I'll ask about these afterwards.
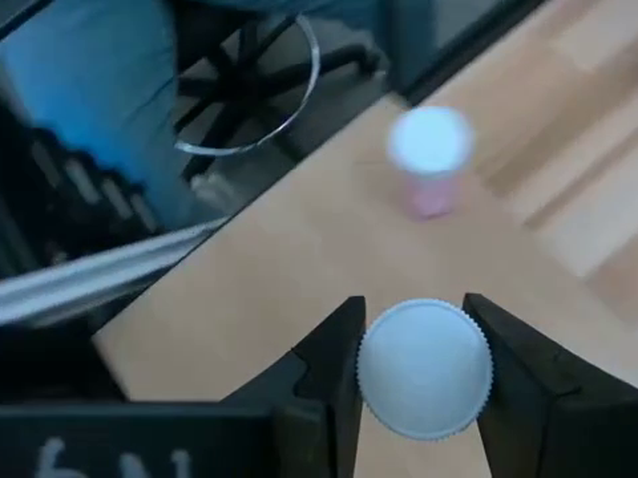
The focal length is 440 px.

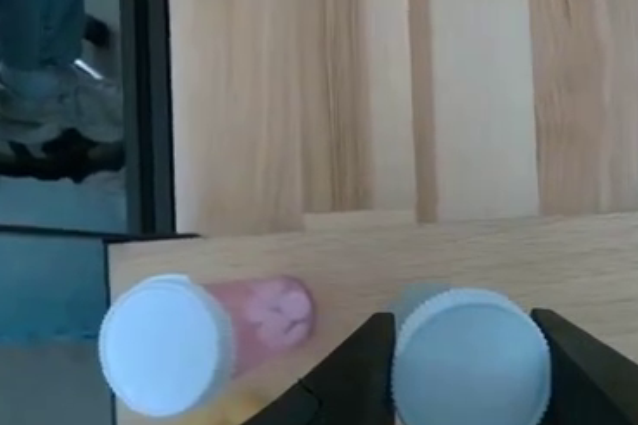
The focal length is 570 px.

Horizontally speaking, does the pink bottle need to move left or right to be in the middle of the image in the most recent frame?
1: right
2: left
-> 1: right
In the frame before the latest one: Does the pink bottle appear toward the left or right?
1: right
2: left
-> 1: right
